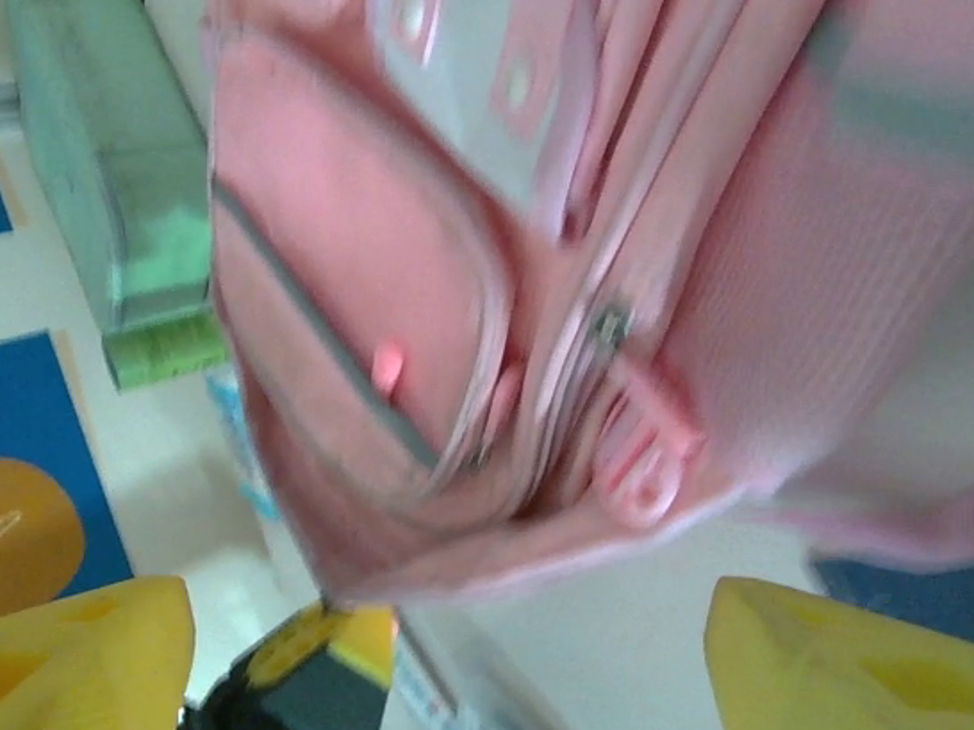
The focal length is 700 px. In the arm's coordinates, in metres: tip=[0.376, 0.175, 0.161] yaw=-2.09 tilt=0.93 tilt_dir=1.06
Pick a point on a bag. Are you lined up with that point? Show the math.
Bag: at (594, 218)
Spot straight below the gripper: (821, 399)
Error right in the image: about -0.064 m
Error up in the image: about 0.024 m
Image right, in the arm's axes = (cos(yaw), sin(yaw)) = (cos(-2.09), sin(-2.09)) = (-0.496, -0.868)
Image up, in the arm's axes = (-sin(yaw), cos(yaw)) = (0.868, -0.496)
Move = error right * image right + error up * image up = -0.064 * (-0.496, -0.868) + 0.024 * (0.868, -0.496) = (0.053, 0.044) m
Goal = tip + move = (0.376, 0.175) + (0.053, 0.044) = (0.429, 0.219) m
Length of the move = sqrt(0.053^2 + 0.044^2) = 0.069 m
Lined up (within 0.02 m)? 0.069 >= 0.02, so no
